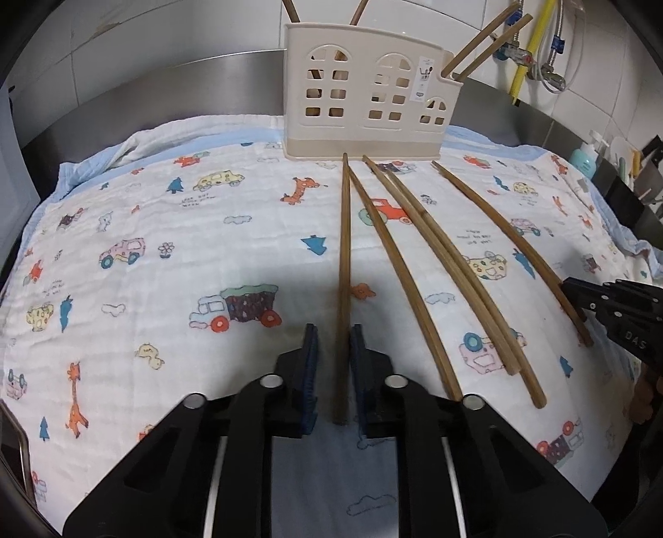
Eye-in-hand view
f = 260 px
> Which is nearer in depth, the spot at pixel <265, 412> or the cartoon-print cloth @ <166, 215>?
the spot at pixel <265, 412>
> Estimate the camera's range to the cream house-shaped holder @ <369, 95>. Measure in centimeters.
20.1 centimeters
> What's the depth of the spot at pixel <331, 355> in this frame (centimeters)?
12.3 centimeters
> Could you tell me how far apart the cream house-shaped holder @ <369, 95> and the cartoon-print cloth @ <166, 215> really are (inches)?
8.4 inches
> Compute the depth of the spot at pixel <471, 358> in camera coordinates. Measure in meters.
0.125 meters
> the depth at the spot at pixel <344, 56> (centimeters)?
16.5 centimeters
